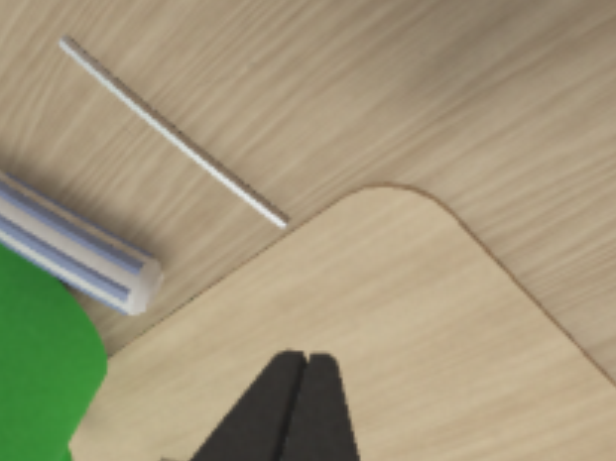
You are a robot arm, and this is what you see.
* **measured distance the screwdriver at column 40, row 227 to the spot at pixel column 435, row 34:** 5 inches.
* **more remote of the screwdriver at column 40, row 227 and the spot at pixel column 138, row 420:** The spot at pixel column 138, row 420.
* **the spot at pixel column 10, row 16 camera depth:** 6 inches.
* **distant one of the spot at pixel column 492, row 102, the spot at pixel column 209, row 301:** The spot at pixel column 209, row 301.
